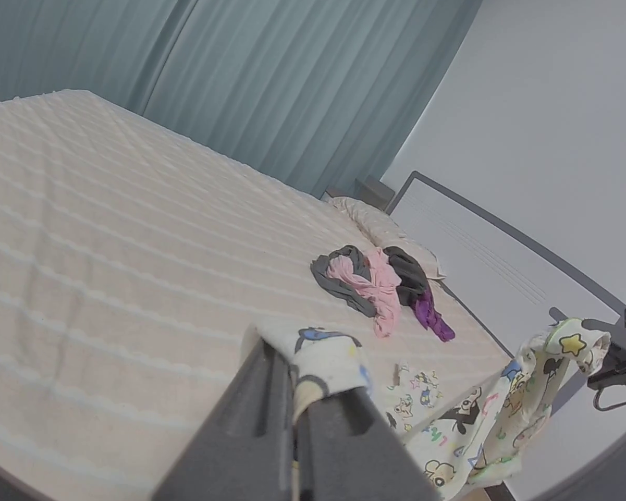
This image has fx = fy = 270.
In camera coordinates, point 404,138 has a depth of 189.8 centimetres.
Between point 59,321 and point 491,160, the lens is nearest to point 59,321.
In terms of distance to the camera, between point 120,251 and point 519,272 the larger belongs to point 519,272.
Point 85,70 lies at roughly 97.0 centimetres from the camera.
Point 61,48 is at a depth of 84.4 centimetres.
